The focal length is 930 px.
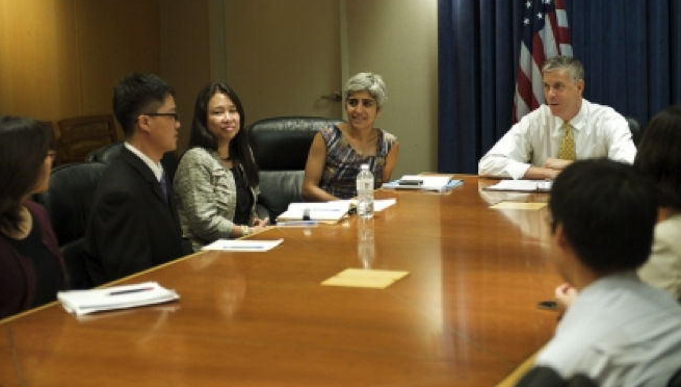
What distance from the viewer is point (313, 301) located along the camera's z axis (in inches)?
96.5

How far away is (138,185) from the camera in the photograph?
332cm

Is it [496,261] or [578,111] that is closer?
[496,261]

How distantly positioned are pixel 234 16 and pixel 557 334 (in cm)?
613

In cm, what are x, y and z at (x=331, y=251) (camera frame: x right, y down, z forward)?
(-3, 20, 315)

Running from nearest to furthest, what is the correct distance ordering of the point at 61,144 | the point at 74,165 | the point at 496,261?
1. the point at 496,261
2. the point at 74,165
3. the point at 61,144

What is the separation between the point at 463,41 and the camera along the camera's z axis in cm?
642

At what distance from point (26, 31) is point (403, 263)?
4.12 m

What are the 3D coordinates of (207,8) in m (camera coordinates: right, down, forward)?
(-1.06, -1.48, 7.44)

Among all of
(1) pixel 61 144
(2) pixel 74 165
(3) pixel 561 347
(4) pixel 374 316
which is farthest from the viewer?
(1) pixel 61 144

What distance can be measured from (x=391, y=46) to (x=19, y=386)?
5.35 m

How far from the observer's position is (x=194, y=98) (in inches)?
297

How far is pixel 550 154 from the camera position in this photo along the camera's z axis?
16.5 ft

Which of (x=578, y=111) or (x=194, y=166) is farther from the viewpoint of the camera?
(x=578, y=111)

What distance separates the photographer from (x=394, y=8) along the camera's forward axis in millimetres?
6820

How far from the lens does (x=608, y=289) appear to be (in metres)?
1.71

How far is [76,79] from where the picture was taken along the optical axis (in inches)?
259

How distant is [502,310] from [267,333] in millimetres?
609

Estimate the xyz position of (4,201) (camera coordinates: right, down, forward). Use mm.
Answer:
(-939, 22, 2599)

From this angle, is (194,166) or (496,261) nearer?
(496,261)

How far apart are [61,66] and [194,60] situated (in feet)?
4.48

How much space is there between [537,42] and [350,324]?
4261 millimetres

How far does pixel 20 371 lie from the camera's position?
191 centimetres
